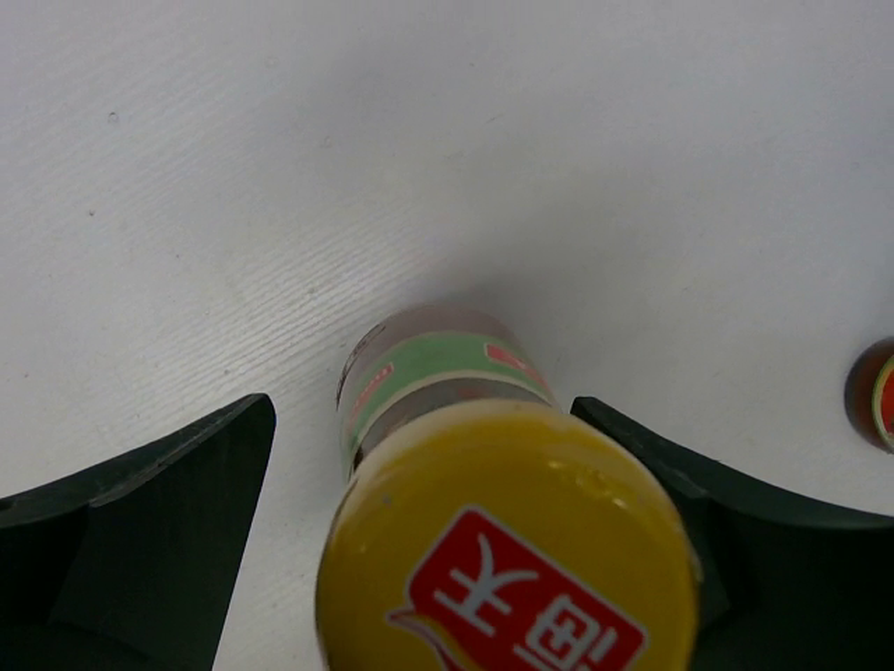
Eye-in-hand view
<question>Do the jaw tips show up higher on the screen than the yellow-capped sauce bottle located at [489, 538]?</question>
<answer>yes</answer>
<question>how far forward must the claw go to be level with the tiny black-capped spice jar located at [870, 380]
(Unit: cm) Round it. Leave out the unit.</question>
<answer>5</answer>
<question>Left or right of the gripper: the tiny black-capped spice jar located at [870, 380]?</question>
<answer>right</answer>
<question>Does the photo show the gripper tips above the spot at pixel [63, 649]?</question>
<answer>yes</answer>
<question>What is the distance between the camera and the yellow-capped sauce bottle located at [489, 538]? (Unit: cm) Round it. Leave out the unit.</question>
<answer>4</answer>
